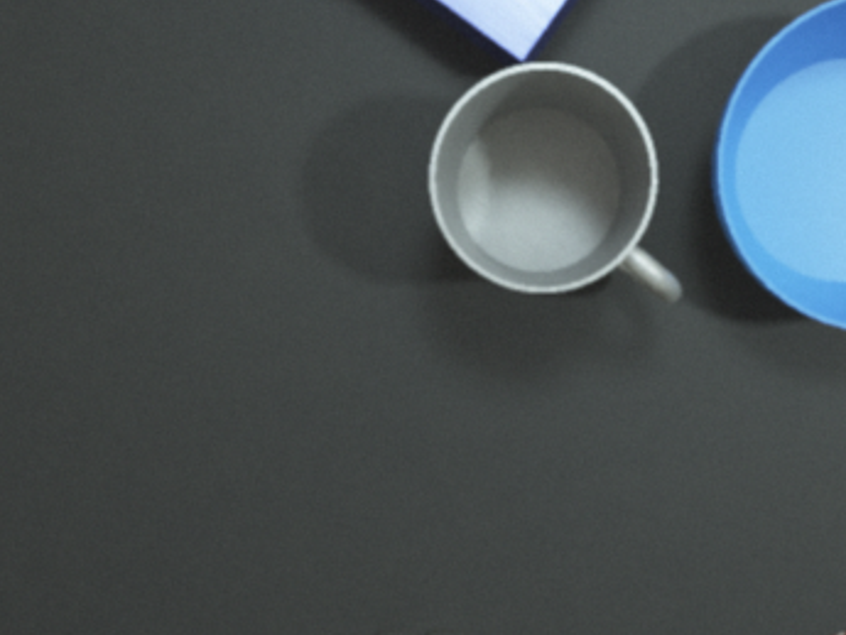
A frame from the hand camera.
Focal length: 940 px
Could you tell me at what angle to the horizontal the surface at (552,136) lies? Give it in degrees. 0
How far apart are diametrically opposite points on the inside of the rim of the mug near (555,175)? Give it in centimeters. 9
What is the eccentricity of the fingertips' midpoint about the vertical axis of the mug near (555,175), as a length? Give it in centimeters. 8
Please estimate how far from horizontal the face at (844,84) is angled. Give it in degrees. 0
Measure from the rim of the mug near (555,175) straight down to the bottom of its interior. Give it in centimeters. 10
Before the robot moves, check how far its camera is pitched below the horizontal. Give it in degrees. 82
